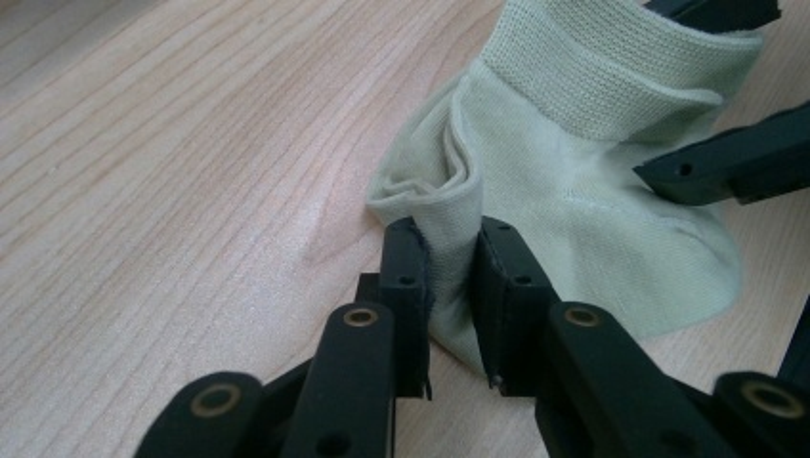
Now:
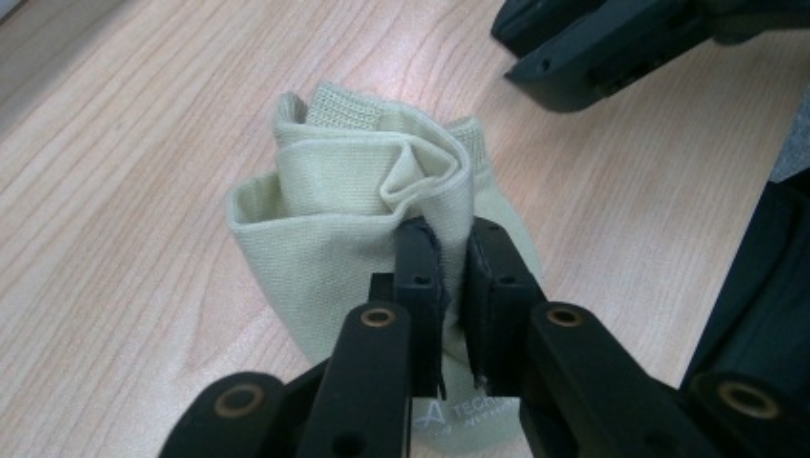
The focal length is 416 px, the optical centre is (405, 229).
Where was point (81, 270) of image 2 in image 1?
[207, 146]
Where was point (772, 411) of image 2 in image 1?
on the gripper
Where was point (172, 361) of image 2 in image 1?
[291, 252]
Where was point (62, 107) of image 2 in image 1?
out of view
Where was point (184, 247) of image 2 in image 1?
[314, 142]
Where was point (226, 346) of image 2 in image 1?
[348, 245]
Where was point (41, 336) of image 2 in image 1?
[158, 205]
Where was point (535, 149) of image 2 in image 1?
hidden
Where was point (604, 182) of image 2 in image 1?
hidden
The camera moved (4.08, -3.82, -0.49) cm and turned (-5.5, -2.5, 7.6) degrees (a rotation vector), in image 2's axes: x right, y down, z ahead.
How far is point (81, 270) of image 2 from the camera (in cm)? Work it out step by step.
In image 1: (207, 146)
Lens distortion: small
Corrected for the turn = (207, 146) rotated by (5.5, 2.5, -7.6) degrees = (213, 132)
Disparity in y = 132 - 270 = -138 px
Pixels from centre = 132 - 229 = -97 px
Depth = (focal length · move down - pixels from centre · move ahead) / disparity = (416 · (-3.82) - (-97) · (-0.49)) / (-138) = (-1589.12 - 47.53) / (-138) = -1636.65 / (-138) = 11.9 cm
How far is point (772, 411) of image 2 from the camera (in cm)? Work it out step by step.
In image 1: it moves with the camera, so can't triangulate
Depth ≈ 5.2 cm
